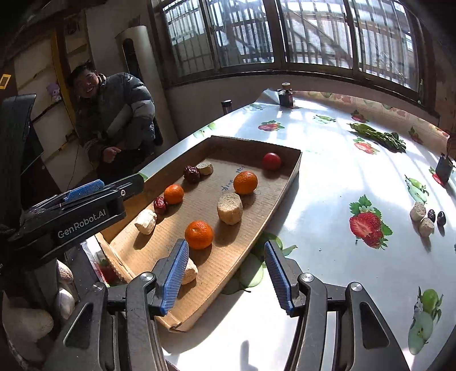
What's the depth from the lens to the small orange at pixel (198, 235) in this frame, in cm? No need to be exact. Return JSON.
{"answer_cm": 19}
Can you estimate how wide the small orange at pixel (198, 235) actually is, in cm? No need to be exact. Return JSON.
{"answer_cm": 3}
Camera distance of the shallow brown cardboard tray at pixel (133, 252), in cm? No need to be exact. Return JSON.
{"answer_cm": 21}
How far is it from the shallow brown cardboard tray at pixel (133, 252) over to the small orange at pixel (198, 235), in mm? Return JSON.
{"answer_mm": 107}
